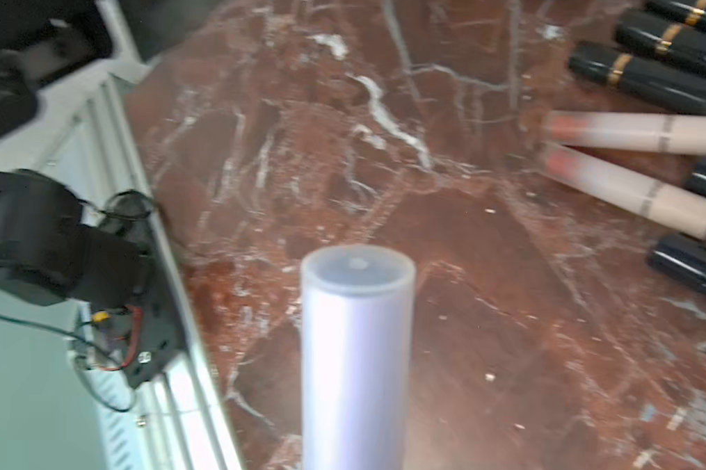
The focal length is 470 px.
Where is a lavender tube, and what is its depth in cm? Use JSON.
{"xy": [356, 278], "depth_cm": 6.5}
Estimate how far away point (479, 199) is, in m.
0.309
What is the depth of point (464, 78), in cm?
34.3
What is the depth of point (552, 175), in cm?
28.0
